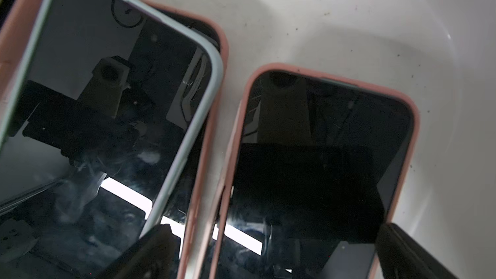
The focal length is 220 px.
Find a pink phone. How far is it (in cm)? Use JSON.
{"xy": [304, 264], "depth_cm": 10.1}
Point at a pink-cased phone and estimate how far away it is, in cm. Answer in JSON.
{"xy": [10, 46], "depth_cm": 9.5}
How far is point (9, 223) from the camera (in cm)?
9.7
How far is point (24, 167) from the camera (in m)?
0.095
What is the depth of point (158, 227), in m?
0.092
